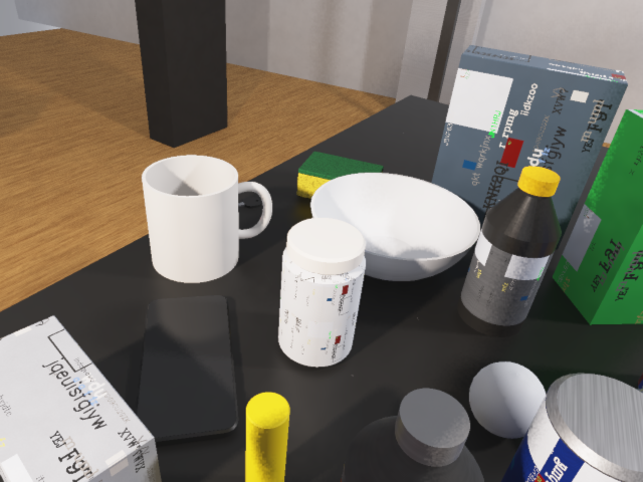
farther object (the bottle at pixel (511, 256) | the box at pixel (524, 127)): The box
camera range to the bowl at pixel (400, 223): 60.5 centimeters
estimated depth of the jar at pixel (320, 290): 36.9 centimeters
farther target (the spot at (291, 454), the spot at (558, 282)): The spot at (558, 282)
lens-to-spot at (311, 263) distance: 36.0 centimeters
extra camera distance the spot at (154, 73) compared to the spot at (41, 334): 216.5 centimeters
